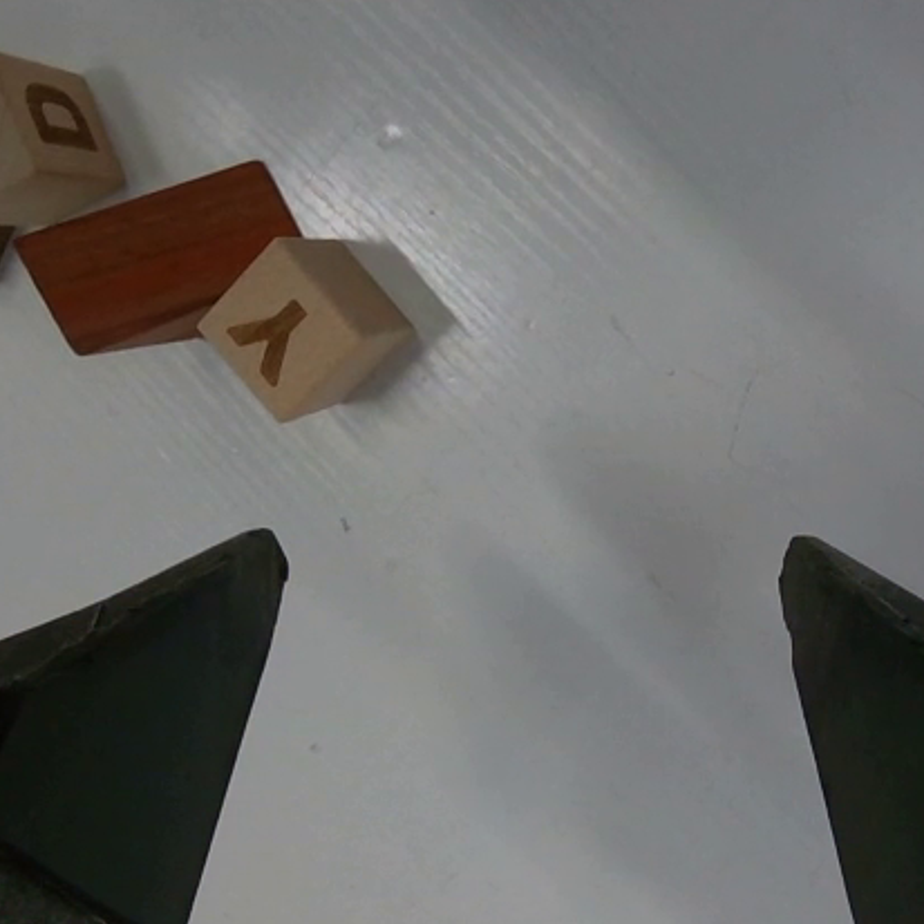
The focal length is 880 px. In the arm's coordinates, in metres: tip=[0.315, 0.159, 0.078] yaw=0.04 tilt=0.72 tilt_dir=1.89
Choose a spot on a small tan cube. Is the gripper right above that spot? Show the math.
Small tan cube: at (305, 325)
Going straight down, the gripper lands at: (605, 470)
Offset right in the image ≈ -0.061 m
Offset up in the image ≈ 0.036 m
Image right, in the arm's axes = (cos(yaw), sin(yaw)) = (cos(0.04), sin(0.04)) = (0.999, 0.040)
Image up, in the arm's axes = (-sin(yaw), cos(yaw)) = (-0.040, 0.999)
Move = offset right × image right + offset up × image up = -0.061 × (0.999, 0.040) + 0.036 × (-0.040, 0.999) = (-0.062, 0.034) m
Target = tip + move = (0.315, 0.159) + (-0.062, 0.034) = (0.253, 0.193) m
Distance to move = √((-0.062)² + 0.034²) = 0.071 m
Lined up (within 0.02 m)? 0.071 ≥ 0.02, so no
